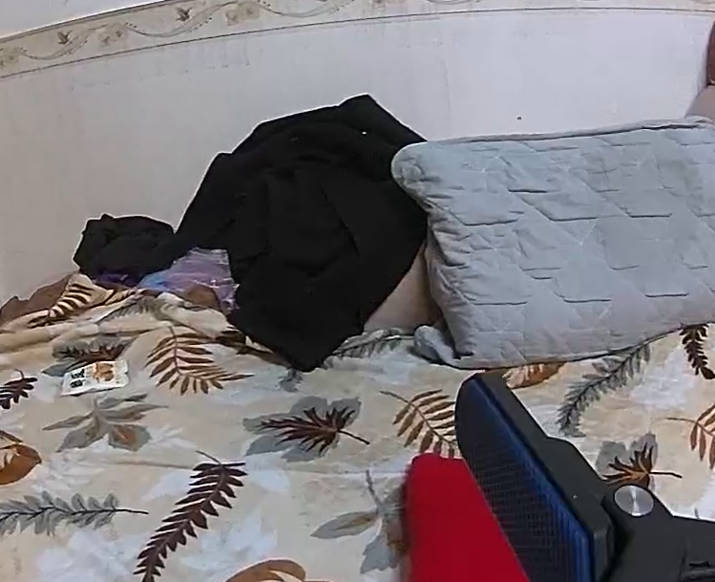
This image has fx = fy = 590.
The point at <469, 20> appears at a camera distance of 1076 millimetres.
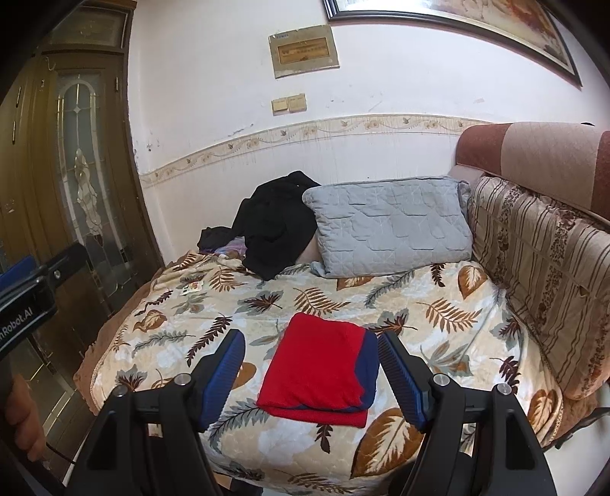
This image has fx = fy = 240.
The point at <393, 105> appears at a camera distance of 864 millimetres.
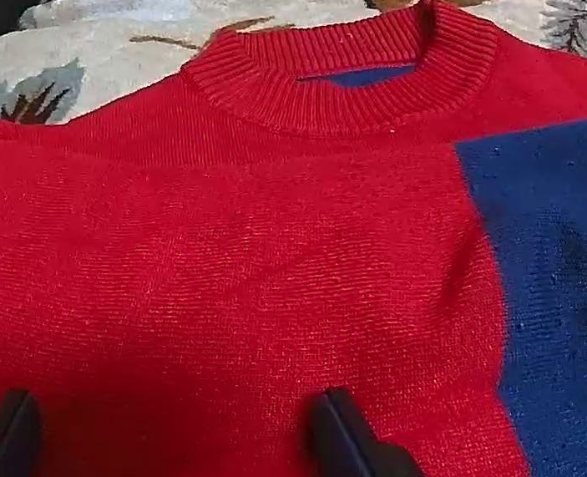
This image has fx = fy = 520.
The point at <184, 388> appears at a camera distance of 116 millimetres.
